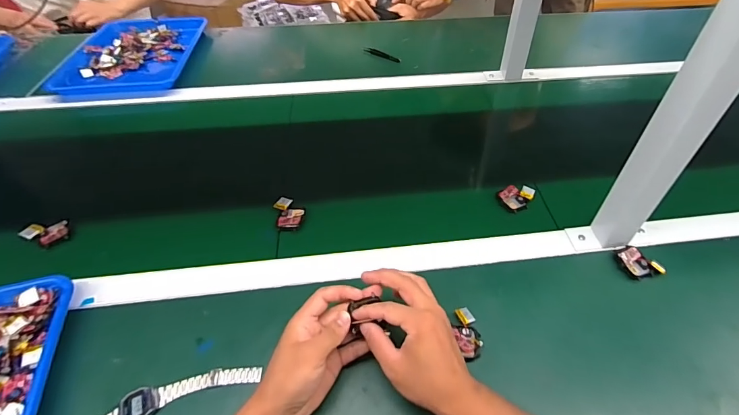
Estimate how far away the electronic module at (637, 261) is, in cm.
53.3
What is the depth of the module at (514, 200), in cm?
61.7
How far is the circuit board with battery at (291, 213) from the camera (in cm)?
58.2
